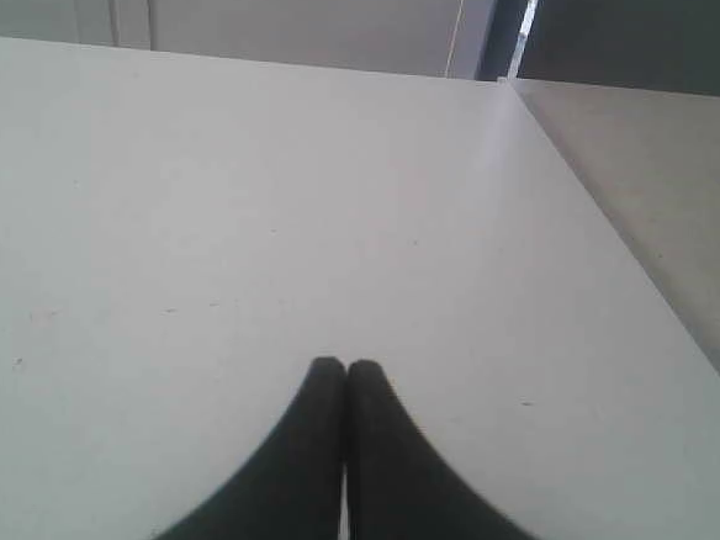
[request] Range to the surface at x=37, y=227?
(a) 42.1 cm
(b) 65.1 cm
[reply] a
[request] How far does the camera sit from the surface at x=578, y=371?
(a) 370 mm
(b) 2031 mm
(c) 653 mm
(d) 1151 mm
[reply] a
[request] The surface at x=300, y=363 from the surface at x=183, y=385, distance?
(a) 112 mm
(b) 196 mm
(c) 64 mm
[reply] c
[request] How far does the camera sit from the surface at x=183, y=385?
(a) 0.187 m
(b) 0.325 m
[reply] b
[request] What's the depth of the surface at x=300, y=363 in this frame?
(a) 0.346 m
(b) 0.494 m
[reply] a
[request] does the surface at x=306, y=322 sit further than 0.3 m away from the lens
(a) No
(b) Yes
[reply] b
